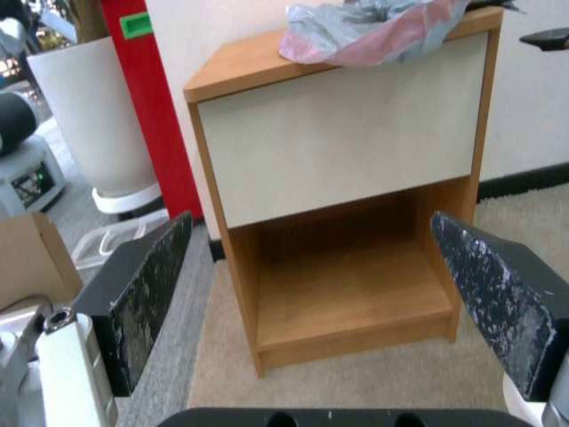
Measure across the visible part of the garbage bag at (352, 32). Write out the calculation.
Physical size: about 18.3 cm
Opposite edges: (285, 32), (448, 32)
Size in pixels = 448 - 285 = 163 px
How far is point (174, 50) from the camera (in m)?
0.64
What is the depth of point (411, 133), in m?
0.38
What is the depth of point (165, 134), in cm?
85.2
